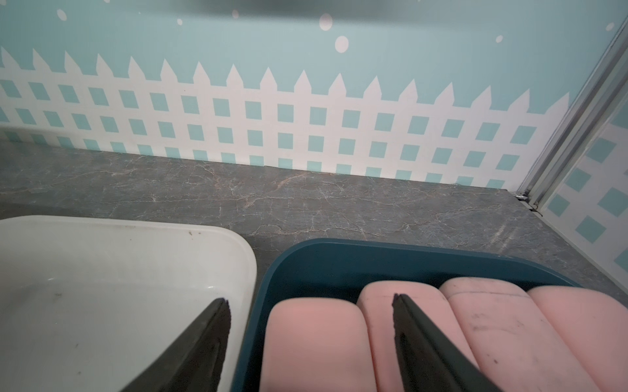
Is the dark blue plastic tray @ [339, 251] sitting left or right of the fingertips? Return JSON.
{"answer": "right"}
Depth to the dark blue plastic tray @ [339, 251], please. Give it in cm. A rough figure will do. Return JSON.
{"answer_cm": 19}
